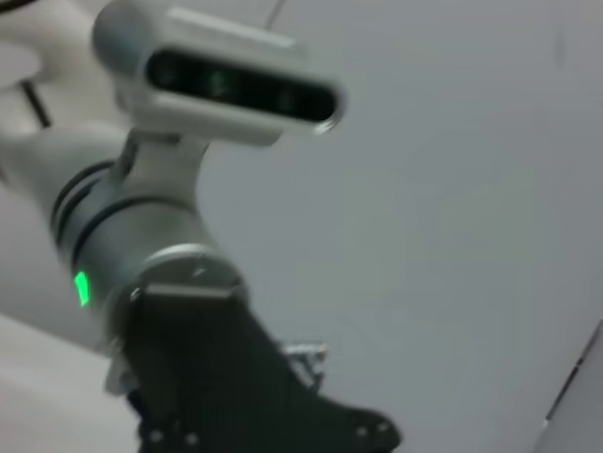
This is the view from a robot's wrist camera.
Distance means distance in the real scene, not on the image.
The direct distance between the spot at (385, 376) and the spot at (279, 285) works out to 14.9 cm.
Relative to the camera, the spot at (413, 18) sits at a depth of 82.9 cm.
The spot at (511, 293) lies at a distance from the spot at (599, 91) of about 21.8 cm.
